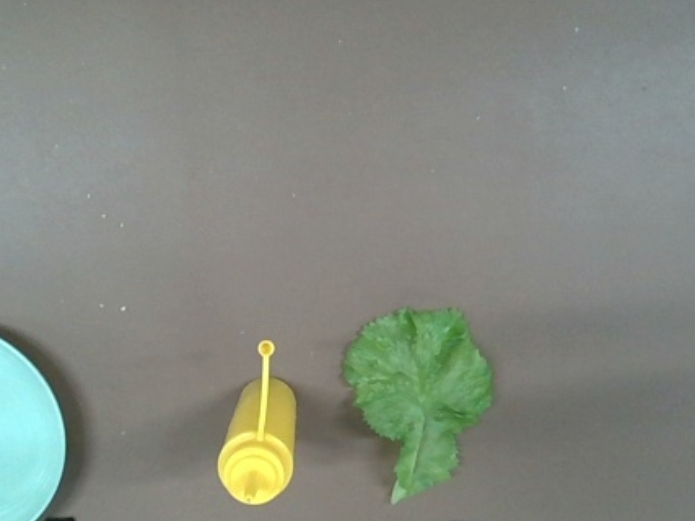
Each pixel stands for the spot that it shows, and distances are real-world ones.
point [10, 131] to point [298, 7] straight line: 24.9 cm
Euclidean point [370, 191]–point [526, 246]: 13.7 cm
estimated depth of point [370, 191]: 51.9 cm
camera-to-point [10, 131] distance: 49.4 cm
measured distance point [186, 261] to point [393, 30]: 24.7 cm
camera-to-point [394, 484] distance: 53.8 cm
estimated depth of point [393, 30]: 51.1 cm
